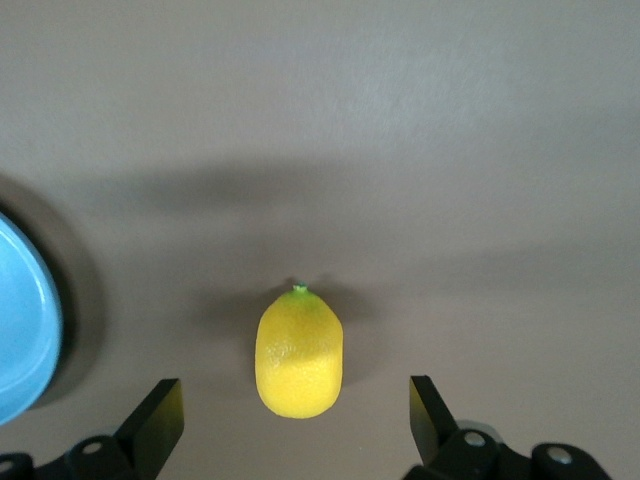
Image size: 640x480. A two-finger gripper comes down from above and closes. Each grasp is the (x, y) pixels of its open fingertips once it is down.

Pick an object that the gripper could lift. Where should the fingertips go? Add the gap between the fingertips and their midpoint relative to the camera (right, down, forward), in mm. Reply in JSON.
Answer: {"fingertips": [[243, 349], [357, 351]], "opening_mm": 78, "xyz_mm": [-15, 74, 264]}

